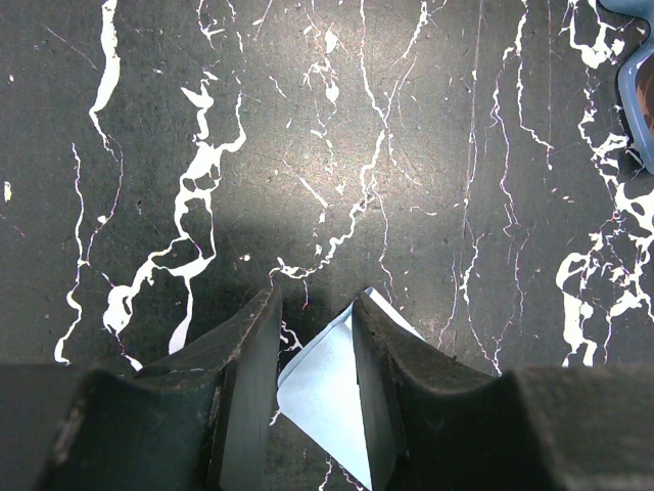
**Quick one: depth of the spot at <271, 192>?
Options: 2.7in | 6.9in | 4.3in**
6.9in

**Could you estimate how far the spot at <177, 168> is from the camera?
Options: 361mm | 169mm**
169mm

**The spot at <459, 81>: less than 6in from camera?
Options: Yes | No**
No

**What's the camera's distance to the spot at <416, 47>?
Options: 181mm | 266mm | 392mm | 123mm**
181mm

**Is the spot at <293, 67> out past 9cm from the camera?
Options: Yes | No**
Yes

